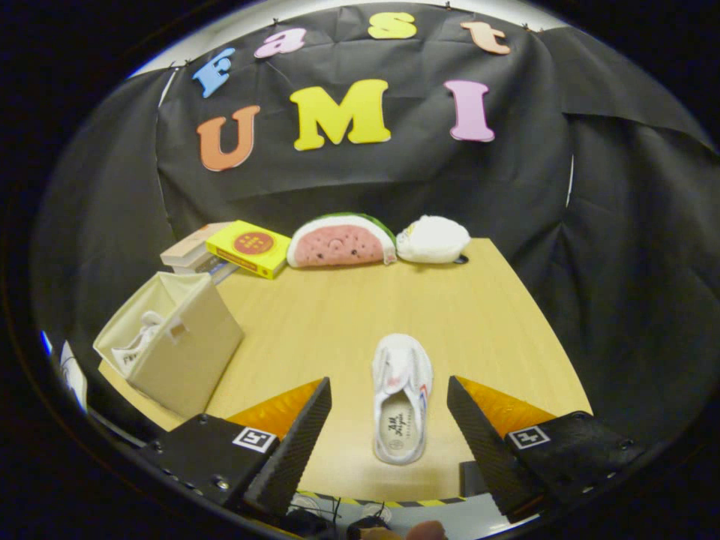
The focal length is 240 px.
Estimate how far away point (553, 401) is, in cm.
24.1
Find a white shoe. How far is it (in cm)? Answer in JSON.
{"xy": [403, 372], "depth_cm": 27.7}
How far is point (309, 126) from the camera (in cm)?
66.7
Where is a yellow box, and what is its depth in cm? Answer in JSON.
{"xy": [246, 244], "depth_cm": 61.6}
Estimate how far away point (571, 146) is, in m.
0.646
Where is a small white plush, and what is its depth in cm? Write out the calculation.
Location: (433, 241)
Edges: (396, 237), (469, 241)
Size in the image = √((469 − 396)² + (241 − 237)²) = 73 px
Actual size ≈ 19.3 cm
Distance = focal length × actual size ÷ size in the image = 240 × 19.3 ÷ 73 = 63.5 cm
